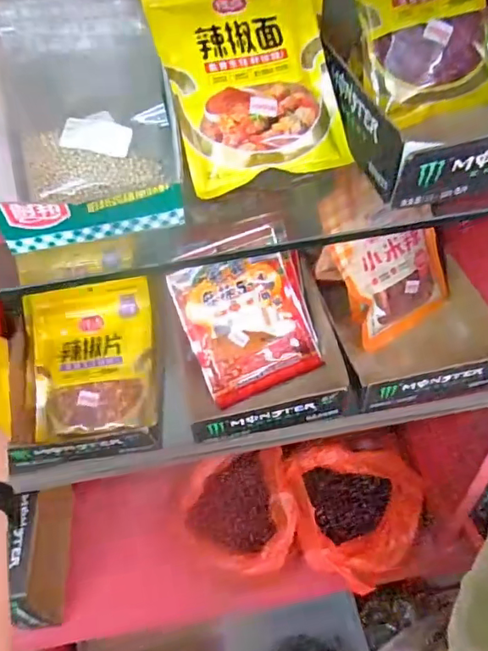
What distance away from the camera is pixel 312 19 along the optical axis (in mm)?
449

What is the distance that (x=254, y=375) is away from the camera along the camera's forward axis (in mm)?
626

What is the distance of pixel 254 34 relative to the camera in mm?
440

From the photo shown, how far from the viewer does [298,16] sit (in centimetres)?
44.5

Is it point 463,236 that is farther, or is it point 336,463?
point 336,463

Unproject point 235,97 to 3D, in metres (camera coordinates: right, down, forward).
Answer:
(-0.007, -0.191, 0.433)

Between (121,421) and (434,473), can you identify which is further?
(434,473)

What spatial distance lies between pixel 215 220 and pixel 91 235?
24.3 centimetres

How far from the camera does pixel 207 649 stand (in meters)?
0.969

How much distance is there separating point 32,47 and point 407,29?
323 mm

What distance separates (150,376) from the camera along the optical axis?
614 mm

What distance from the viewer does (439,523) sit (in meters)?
0.859

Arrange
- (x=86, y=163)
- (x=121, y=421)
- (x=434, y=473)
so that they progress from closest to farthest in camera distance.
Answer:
(x=86, y=163) → (x=121, y=421) → (x=434, y=473)

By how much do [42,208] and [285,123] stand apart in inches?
8.24

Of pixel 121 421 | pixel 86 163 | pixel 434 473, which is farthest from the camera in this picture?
pixel 434 473

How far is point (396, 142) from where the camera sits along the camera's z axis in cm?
36.7

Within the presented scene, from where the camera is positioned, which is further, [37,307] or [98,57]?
[37,307]

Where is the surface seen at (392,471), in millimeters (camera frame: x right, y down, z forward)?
(261, 257, 907)

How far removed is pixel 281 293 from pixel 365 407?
173 mm

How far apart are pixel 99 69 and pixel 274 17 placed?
0.159 meters

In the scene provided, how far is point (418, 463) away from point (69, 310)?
62.7 cm

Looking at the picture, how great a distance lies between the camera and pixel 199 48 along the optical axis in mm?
431

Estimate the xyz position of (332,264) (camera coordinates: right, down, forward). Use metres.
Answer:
(0.105, -0.072, 0.610)
